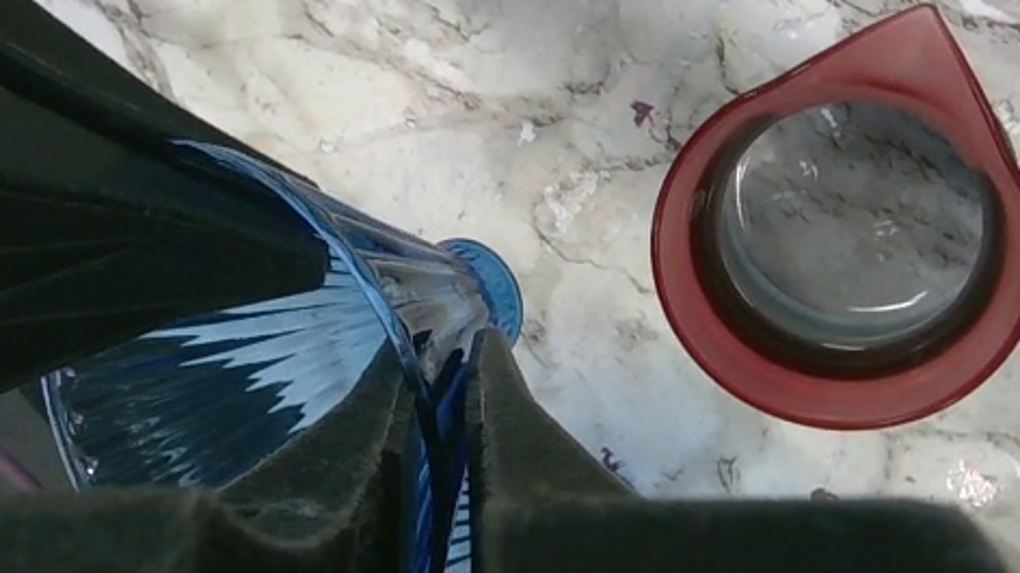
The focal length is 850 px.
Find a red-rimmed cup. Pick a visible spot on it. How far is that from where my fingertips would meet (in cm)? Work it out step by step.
Where the fingertips would meet: at (455, 348), depth: about 14.9 cm
Red-rimmed cup: at (850, 236), depth: about 28.6 cm
Ahead = object depth - fingertip depth = 28.6 - 14.9 = 13.7 cm
Right of the fingertips: about 12.8 cm
Down from the fingertips: about -2.0 cm
Total distance = sqrt(ahead^2 + right^2 + down^2) = sqrt(13.7^2 + 12.8^2 + (-2.0)^2) = 18.9 cm
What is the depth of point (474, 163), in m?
0.344
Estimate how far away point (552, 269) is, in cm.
33.5
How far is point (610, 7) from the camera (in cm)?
31.1
